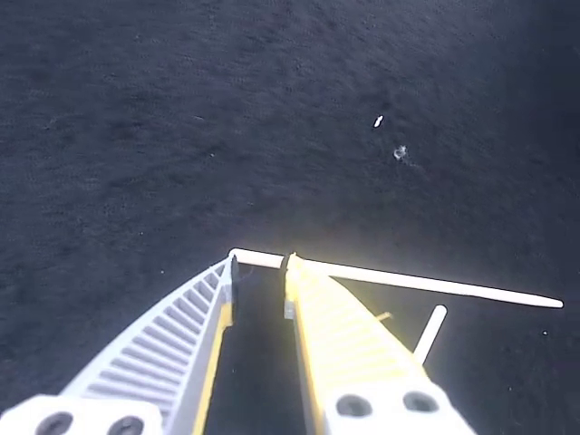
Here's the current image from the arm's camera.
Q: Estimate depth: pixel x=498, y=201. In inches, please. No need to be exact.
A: 9 inches
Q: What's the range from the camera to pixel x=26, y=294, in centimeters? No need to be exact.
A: 15 centimeters
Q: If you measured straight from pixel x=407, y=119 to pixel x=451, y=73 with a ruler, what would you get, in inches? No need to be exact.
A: 2 inches
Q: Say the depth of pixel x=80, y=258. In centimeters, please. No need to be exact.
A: 16 centimeters
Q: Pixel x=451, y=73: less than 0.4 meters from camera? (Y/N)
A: Y
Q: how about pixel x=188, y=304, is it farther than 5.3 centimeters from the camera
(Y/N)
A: Y
